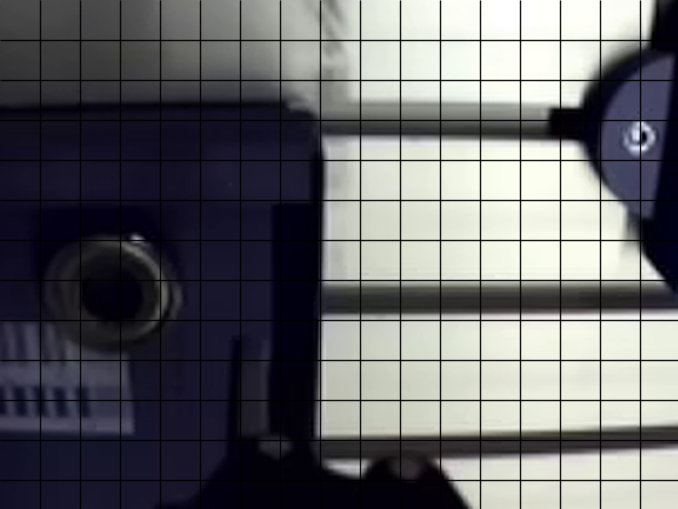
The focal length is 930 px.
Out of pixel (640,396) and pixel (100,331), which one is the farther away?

pixel (640,396)

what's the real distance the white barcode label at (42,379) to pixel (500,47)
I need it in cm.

14.9

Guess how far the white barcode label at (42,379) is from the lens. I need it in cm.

24.3

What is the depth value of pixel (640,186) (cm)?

22.8

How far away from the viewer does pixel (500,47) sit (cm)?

22.0

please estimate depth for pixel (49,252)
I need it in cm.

22.6

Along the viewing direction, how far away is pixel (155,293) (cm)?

22.2

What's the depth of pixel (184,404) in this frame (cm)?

25.1

